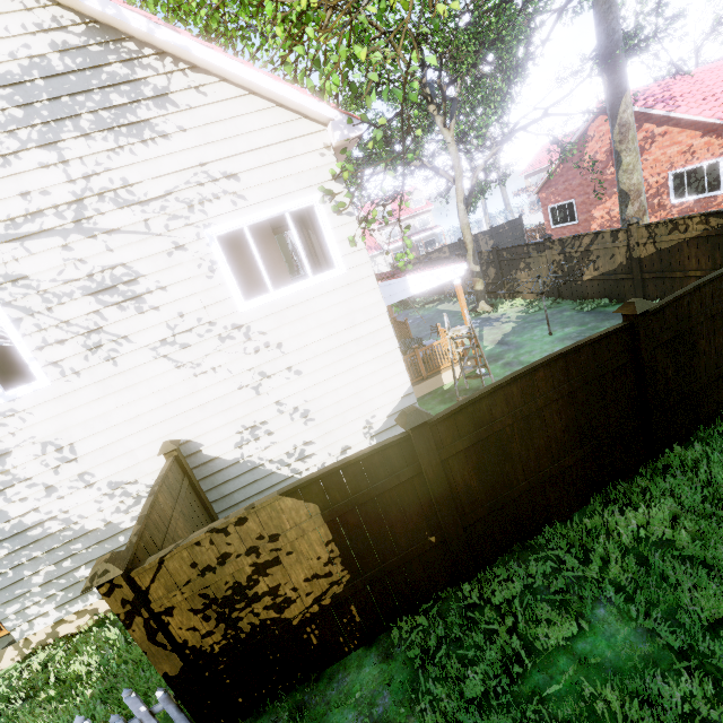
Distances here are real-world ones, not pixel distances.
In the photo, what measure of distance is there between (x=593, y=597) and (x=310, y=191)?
271 inches

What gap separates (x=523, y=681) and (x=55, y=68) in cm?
924

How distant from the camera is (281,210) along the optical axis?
609 centimetres

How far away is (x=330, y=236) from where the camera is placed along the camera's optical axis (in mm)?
6391

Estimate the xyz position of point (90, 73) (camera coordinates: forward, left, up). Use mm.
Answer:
(5016, 3754, 3989)

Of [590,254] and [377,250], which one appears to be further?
[377,250]

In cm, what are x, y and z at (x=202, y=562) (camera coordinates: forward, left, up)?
(361, 159, -200)

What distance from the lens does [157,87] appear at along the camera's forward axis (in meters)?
5.26

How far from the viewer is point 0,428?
5.45 metres

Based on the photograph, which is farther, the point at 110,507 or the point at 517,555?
the point at 110,507

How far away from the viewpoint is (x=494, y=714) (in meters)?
3.42

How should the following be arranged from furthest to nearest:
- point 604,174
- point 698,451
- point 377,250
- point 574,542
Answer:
point 377,250 → point 604,174 → point 698,451 → point 574,542

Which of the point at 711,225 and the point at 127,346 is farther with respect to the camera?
the point at 711,225

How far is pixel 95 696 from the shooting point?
4926 millimetres

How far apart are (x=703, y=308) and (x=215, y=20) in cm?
1036

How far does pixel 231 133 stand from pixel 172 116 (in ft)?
2.72

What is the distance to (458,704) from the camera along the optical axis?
11.6 feet

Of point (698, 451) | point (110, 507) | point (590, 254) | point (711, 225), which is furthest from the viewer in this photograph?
point (590, 254)

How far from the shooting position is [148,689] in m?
4.86

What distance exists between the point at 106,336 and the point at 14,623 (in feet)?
16.6

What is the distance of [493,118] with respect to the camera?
56.0 ft

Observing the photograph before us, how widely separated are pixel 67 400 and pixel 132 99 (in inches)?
180

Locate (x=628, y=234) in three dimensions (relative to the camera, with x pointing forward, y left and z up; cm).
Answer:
(1065, -787, 374)
